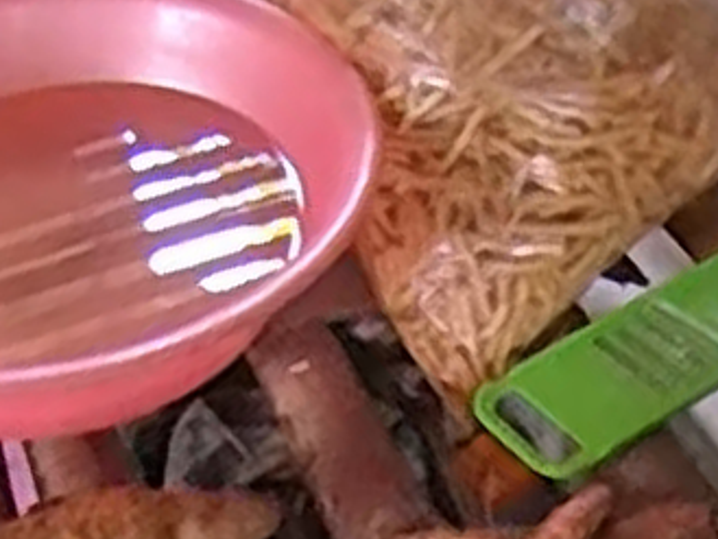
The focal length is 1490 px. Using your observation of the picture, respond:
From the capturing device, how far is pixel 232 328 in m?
0.77

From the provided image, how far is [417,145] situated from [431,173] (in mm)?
19

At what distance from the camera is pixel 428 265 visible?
3.018ft

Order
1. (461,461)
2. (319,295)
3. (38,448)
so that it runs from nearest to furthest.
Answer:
(38,448), (319,295), (461,461)

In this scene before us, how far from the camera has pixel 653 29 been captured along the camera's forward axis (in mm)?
923

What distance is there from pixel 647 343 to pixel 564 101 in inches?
6.14

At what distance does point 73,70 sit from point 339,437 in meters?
0.33

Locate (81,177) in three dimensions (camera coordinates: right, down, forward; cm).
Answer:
(-19.8, -6.5, 105.2)

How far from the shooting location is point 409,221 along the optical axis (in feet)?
3.06

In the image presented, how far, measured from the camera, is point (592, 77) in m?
0.90

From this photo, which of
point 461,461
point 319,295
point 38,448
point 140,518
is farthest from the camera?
point 461,461

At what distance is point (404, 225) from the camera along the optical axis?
0.93 meters

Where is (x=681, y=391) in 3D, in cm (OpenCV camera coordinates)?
(18.9, 7.1, 89.7)

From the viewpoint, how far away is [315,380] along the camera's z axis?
0.91 metres

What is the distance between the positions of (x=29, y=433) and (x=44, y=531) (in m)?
0.10

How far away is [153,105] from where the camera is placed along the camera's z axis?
1.04 metres

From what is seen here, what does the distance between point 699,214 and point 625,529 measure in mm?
395

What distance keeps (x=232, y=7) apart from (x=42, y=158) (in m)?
0.17

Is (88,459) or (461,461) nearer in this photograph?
(88,459)

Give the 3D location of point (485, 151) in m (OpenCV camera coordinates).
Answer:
(0.076, -0.071, 0.900)

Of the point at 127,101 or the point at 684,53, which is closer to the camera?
the point at 684,53

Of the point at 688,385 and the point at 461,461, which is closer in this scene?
the point at 688,385

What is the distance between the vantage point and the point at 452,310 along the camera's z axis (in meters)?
0.92
